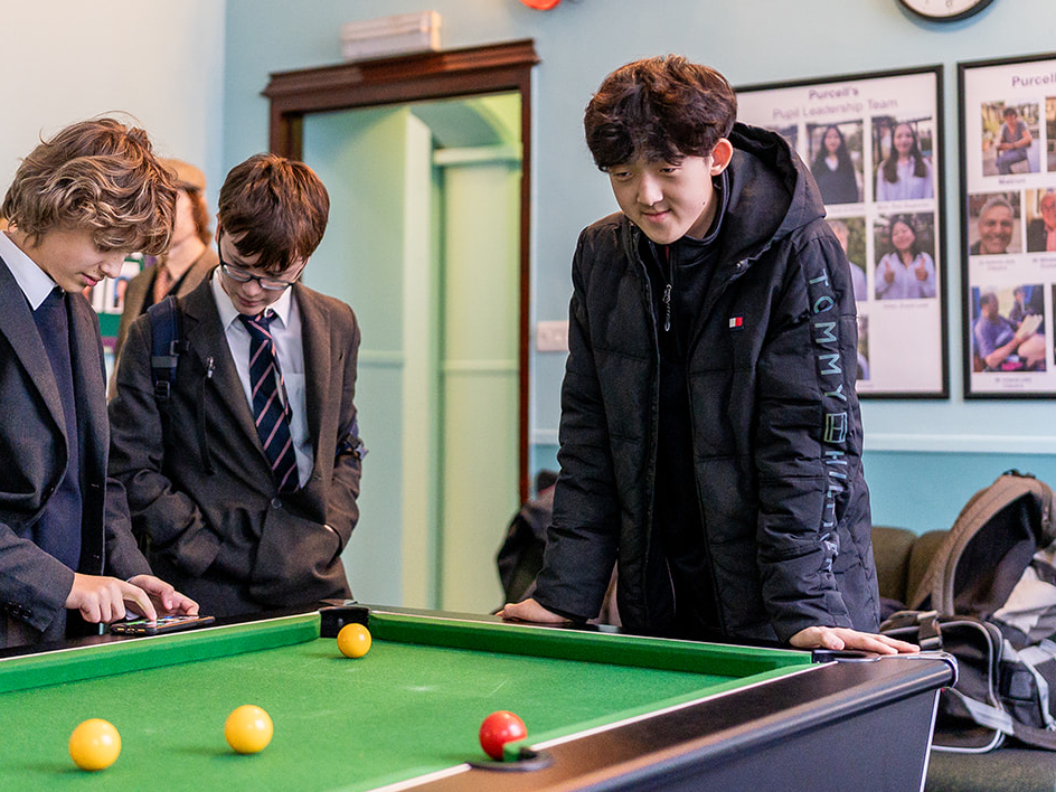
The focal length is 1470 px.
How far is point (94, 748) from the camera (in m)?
1.39
